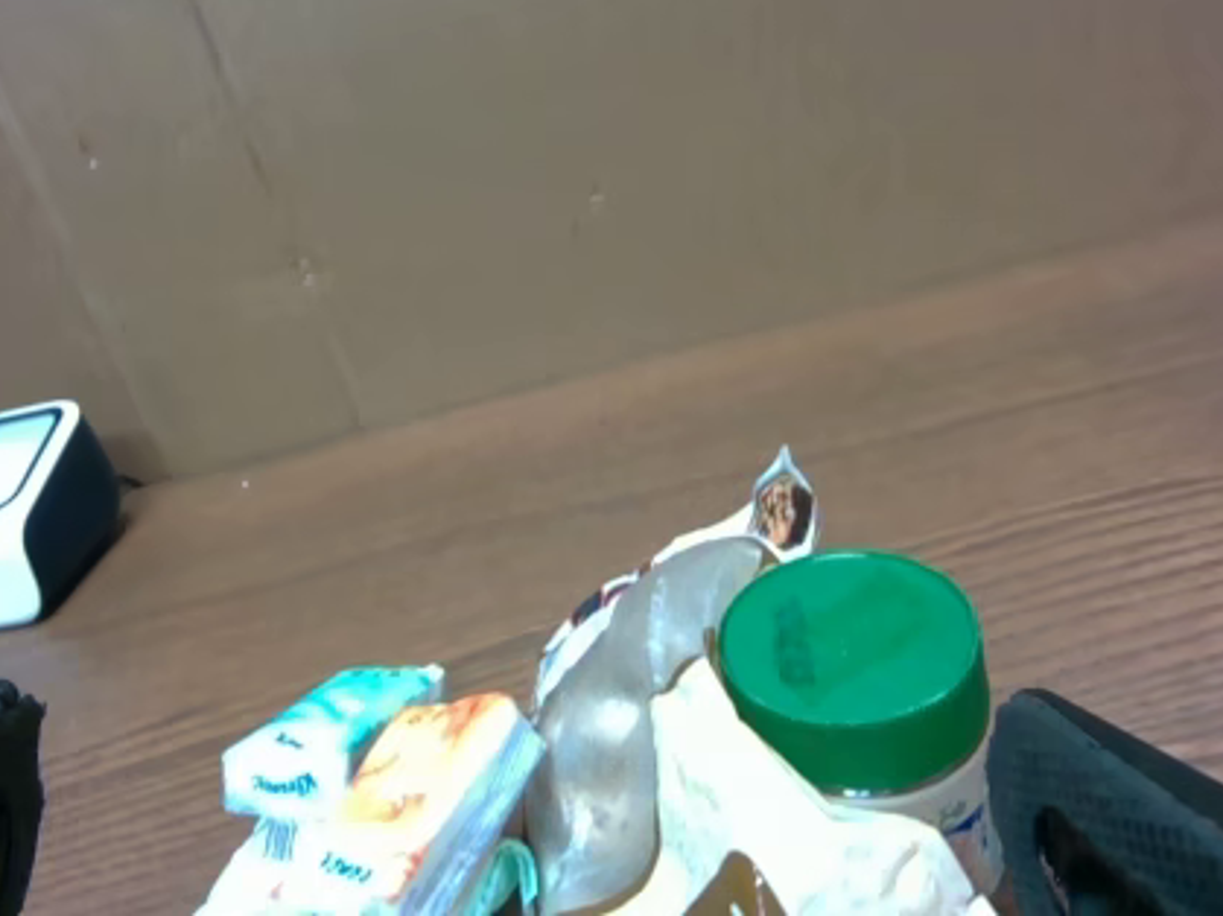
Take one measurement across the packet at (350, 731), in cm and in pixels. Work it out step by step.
Actual size: about 8.9 cm
Endpoints: (234, 812), (442, 668)
Apparent size = sqrt((442 - 234)^2 + (812 - 668)^2) = 253 px
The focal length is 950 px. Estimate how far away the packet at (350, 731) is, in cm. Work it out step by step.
Distance = focal length * actual size / apparent size = 950 * 8.9 / 253 = 33.4 cm
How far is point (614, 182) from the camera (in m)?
0.581
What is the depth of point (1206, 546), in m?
0.343
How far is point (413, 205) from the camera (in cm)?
58.8
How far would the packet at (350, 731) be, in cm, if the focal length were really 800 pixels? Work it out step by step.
Distance = focal length * actual size / apparent size = 800 * 8.9 / 253 = 28.1 cm
